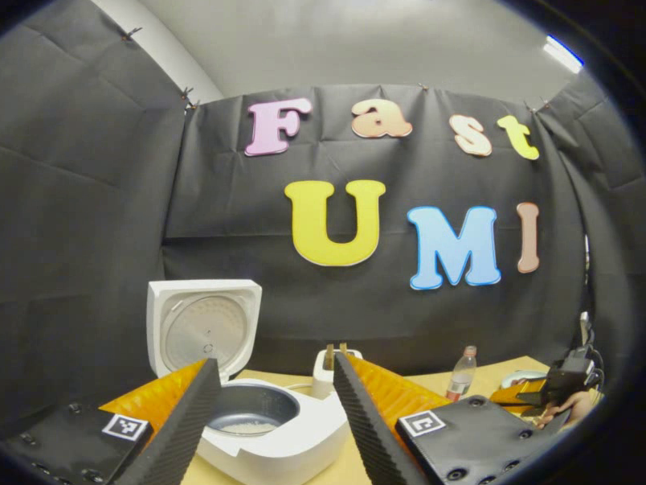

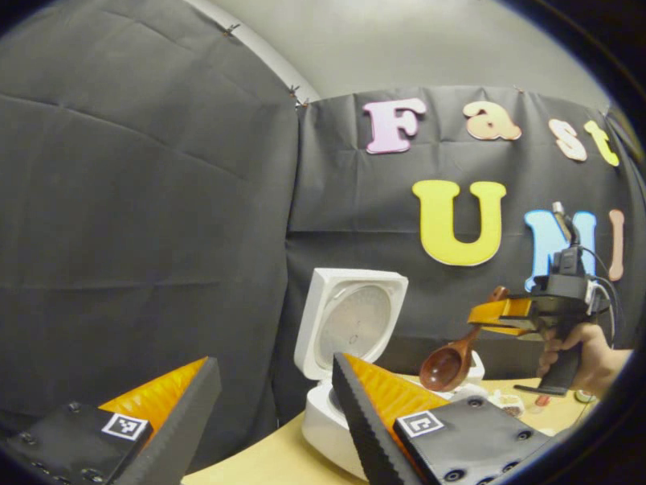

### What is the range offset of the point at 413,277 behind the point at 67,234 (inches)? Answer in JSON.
{"result_in": 22.2}

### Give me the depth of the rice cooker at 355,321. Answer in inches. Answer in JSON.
{"result_in": 19.8}

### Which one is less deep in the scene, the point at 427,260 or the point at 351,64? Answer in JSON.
{"result": "point at 427,260"}

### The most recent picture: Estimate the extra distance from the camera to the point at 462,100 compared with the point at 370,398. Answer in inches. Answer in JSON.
{"result_in": 31.6}

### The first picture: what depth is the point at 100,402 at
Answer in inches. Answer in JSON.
{"result_in": 16.7}

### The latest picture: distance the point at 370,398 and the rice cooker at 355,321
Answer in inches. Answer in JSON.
{"result_in": 16.6}

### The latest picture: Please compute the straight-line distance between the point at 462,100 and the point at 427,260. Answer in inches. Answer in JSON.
{"result_in": 34.3}

